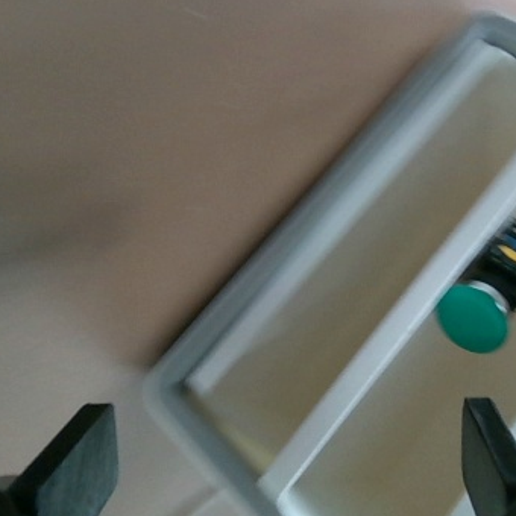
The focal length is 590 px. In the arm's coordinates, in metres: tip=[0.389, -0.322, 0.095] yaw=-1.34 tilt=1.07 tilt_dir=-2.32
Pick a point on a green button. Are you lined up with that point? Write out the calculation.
Green button: pixel (471, 317)
Spot straight below the gripper: (90, 206)
Gap right in the picture: about 0.114 m
Gap up in the picture: about -0.103 m
Picture right, in the arm's axes = (cos(yaw), sin(yaw)) = (cos(-1.34), sin(-1.34)) = (0.229, -0.973)
Picture up, in the arm's axes = (-sin(yaw), cos(yaw)) = (0.973, 0.229)
Move = gap right * picture right + gap up * picture up = 0.114 * (0.229, -0.973) + (-0.103) * (0.973, 0.229) = (-0.074, -0.135) m
New position = tip + move = (0.389, -0.322) + (-0.074, -0.135) = (0.315, -0.457) m
Distance to move = sqrt((-0.074)^2 + (-0.135)^2) = 0.154 m
Lined up (within 0.02 m)? 0.154 >= 0.02, so no
